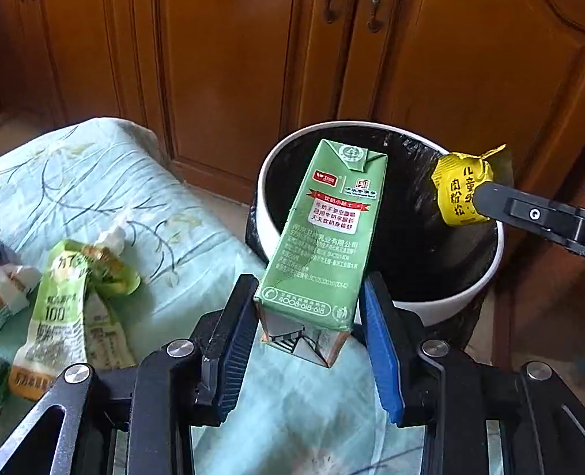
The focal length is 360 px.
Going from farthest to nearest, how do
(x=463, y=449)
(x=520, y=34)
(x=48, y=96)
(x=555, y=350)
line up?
(x=48, y=96) → (x=555, y=350) → (x=520, y=34) → (x=463, y=449)

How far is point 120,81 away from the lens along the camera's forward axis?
710 mm

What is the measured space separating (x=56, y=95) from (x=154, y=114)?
429 mm

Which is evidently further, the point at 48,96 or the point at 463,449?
the point at 48,96

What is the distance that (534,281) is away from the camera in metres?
0.64

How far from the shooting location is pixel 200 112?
0.70 m

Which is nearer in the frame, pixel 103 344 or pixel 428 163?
pixel 103 344

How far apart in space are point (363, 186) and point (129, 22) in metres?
0.71

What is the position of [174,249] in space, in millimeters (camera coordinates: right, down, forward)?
(-84, 10, 244)

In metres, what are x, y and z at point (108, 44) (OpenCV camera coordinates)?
(-0.428, -0.423, 0.641)

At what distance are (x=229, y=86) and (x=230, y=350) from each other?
2.077 feet

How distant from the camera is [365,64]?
1.653 feet

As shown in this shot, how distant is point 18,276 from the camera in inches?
7.38

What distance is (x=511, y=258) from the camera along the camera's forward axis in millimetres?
767

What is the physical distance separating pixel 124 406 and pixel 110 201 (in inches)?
9.31

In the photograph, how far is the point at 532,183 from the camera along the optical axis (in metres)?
0.53

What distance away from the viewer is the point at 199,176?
0.85 metres

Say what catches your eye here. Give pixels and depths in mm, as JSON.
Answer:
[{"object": "wrapper", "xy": [459, 189], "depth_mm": 192}, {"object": "light-green floral cloth", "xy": [185, 206], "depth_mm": 272}, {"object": "white trash bin", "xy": [445, 304], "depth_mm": 201}, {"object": "green pouch", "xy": [59, 321], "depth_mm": 172}, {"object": "green milk carton", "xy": [324, 240], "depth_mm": 123}]
